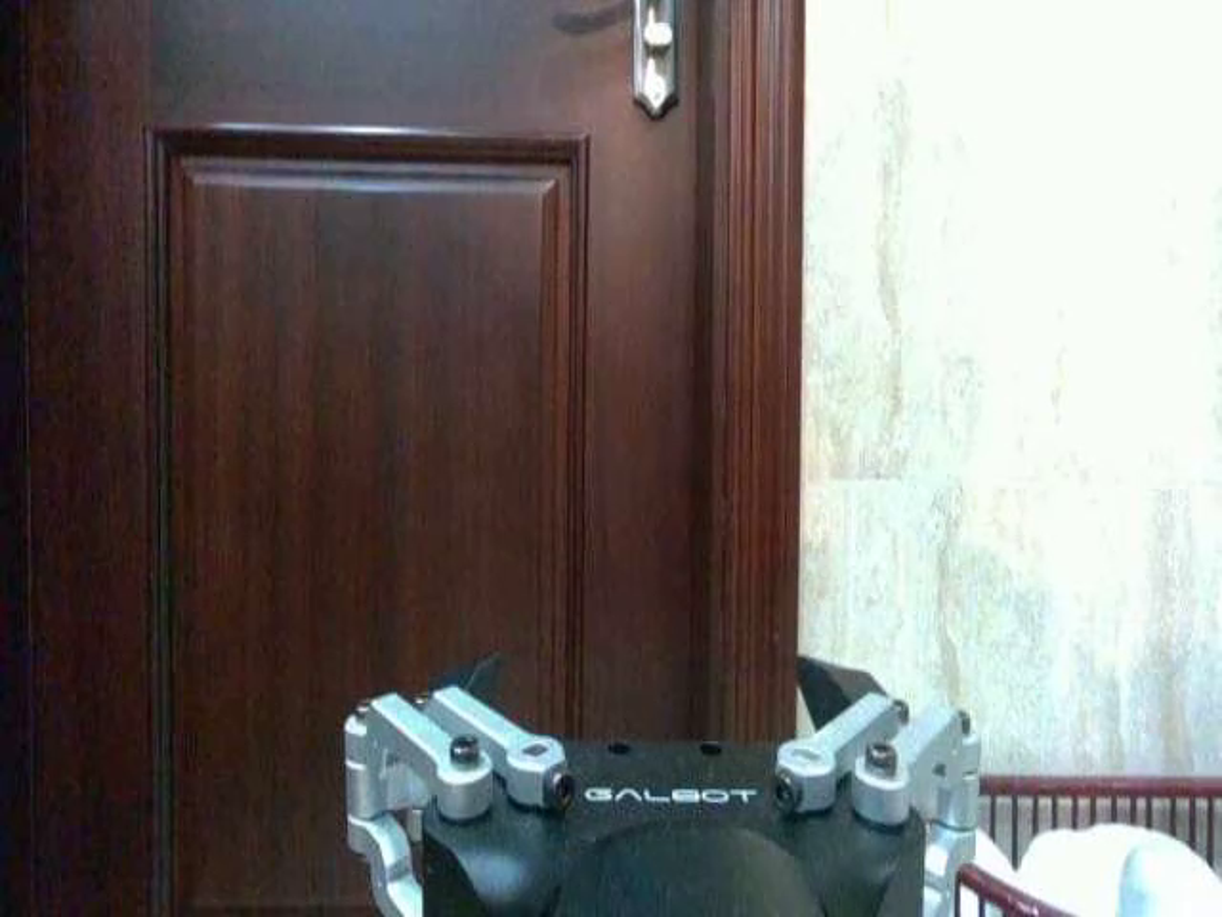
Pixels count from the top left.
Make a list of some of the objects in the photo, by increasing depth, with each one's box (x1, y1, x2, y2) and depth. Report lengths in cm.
red wire basket: [955, 776, 1222, 917], 54.1 cm
brown wooden door: [25, 0, 792, 911], 64.0 cm

